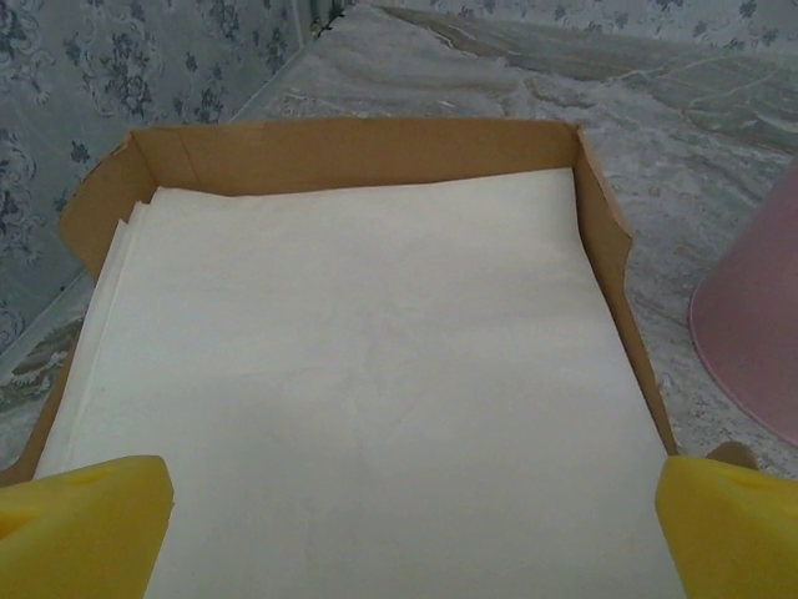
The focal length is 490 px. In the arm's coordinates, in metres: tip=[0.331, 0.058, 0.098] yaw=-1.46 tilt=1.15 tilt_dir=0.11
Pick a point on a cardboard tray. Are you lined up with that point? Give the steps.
Cardboard tray: at (349, 152)
Going straight down, the gripper lands at: (412, 569)
Error right in the picture ≈ -0.029 m
Error up in the picture ≈ 0.168 m
Picture right, in the arm's axes = (cos(yaw), sin(yaw)) = (cos(-1.46), sin(-1.46)) = (0.111, -0.994)
Picture up, in the arm's axes = (-sin(yaw), cos(yaw)) = (0.994, 0.111)
Move = error right × picture right + error up × picture up = -0.029 × (0.111, -0.994) + 0.168 × (0.994, 0.111) = (0.164, 0.047) m
Goal = tip + move = (0.331, 0.058) + (0.164, 0.047) = (0.495, 0.105) m
Distance to move = √(0.164² + 0.047²) = 0.171 m
Lined up (within 0.02 m)? 0.171 ≥ 0.02, so no
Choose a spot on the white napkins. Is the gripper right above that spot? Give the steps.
White napkins: at (374, 374)
Going straight down, the gripper lands at: (412, 569)
Error right in the picture ≈ -0.014 m
Error up in the picture ≈ 0.064 m
Picture right, in the arm's axes = (cos(yaw), sin(yaw)) = (cos(-1.46), sin(-1.46)) = (0.111, -0.994)
Picture up, in the arm's axes = (-sin(yaw), cos(yaw)) = (0.994, 0.111)
Move = error right × picture right + error up × picture up = -0.014 × (0.111, -0.994) + 0.064 × (0.994, 0.111) = (0.062, 0.021) m
Goal = tip + move = (0.331, 0.058) + (0.062, 0.021) = (0.393, 0.079) m
Distance to move = √(0.062² + 0.021²) = 0.065 m
Lined up (within 0.02 m)? 0.065 ≥ 0.02, so no
